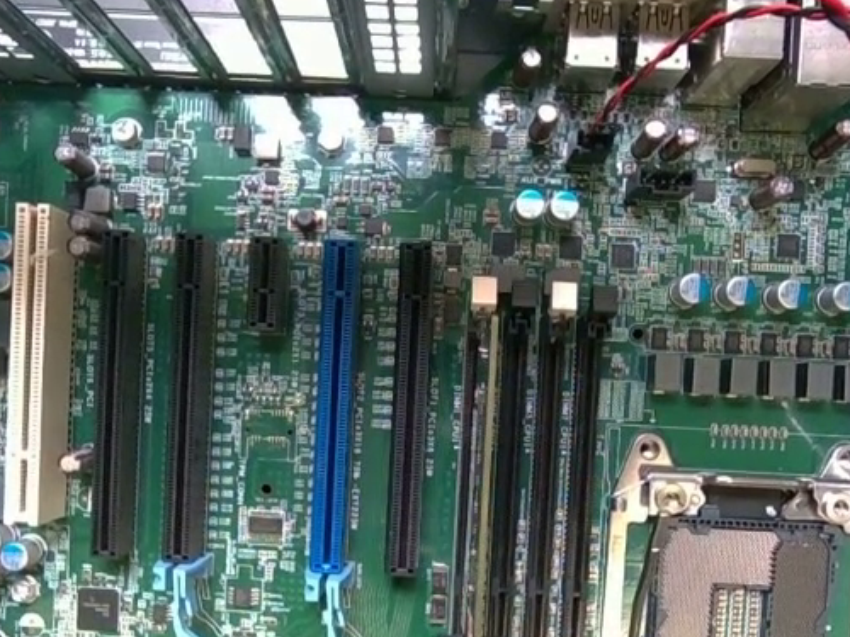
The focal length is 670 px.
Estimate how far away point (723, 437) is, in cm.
18.9
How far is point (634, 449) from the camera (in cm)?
18.9
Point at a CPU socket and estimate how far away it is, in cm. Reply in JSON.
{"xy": [743, 617], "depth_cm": 18.9}
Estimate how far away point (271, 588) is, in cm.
19.2
